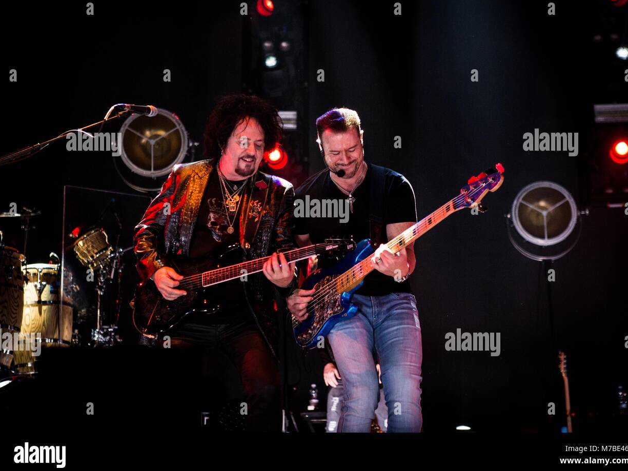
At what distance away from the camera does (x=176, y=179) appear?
4240mm

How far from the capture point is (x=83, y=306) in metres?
5.92

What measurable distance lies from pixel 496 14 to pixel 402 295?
3393 millimetres

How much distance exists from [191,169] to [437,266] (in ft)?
9.07

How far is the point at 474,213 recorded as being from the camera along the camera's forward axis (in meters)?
6.06

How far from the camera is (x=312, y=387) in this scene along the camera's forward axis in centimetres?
603

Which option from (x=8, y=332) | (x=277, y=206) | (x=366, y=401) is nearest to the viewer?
(x=366, y=401)

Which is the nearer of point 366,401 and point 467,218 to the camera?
point 366,401

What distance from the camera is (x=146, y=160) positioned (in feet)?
18.9

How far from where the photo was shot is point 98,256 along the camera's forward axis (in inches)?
230

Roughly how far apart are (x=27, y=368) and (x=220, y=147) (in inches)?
107

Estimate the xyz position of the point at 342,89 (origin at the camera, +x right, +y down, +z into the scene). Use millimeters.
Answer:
(267, -1360, 6075)

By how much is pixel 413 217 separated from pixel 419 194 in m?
2.08

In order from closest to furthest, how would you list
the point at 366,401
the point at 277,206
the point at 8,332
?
the point at 366,401 < the point at 277,206 < the point at 8,332

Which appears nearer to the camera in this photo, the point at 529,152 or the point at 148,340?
the point at 148,340

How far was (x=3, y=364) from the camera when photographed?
524cm

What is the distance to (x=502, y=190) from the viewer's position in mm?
6174

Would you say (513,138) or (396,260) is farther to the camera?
(513,138)

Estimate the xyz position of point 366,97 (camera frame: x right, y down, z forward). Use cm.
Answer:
(48, -128, 603)

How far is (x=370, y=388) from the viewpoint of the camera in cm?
353

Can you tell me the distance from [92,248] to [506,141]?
3.86 meters

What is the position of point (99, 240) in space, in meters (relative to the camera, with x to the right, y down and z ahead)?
(-1.92, 0.04, 5.88)

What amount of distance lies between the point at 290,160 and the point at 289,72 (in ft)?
2.58
